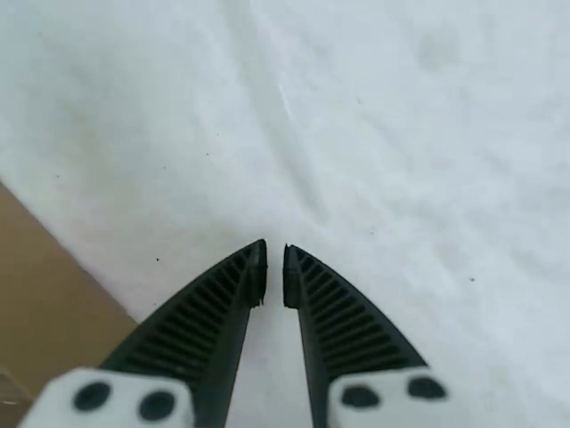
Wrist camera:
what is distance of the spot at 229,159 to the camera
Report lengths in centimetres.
13.9 cm
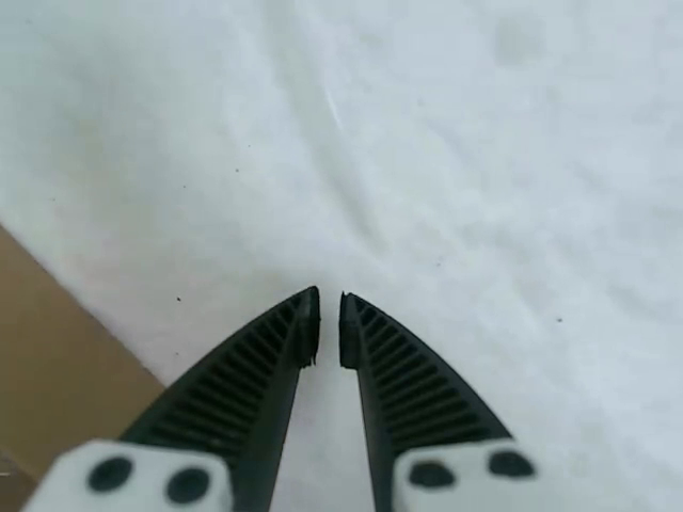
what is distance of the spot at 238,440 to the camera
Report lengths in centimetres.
8.6 cm
